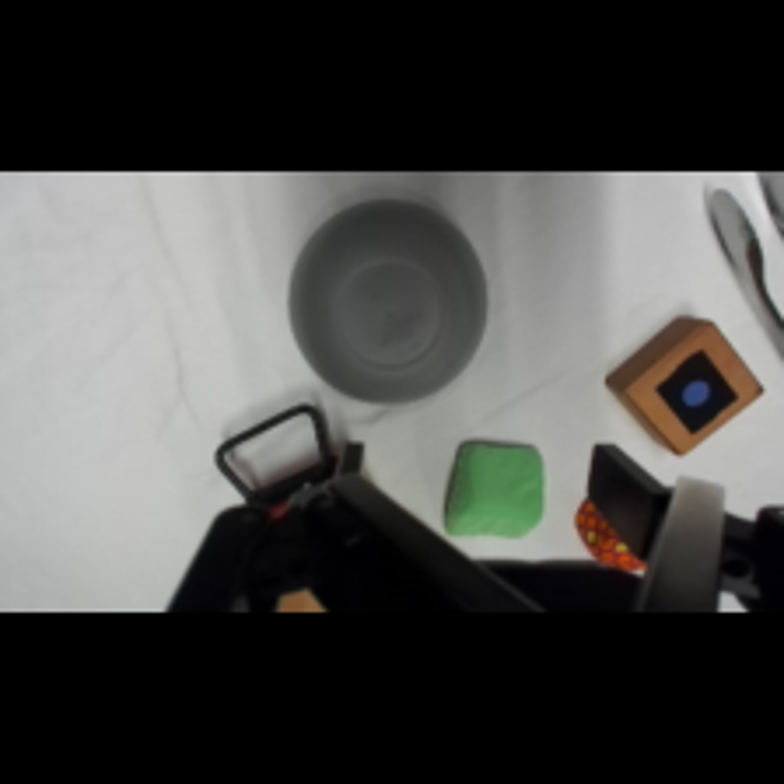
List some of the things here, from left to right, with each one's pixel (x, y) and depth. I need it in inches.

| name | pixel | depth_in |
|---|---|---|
| gray bowl | [390, 295] | 12.2 |
| green block | [495, 488] | 15.1 |
| red patterned object | [596, 533] | 16.1 |
| wooden block | [687, 383] | 14.2 |

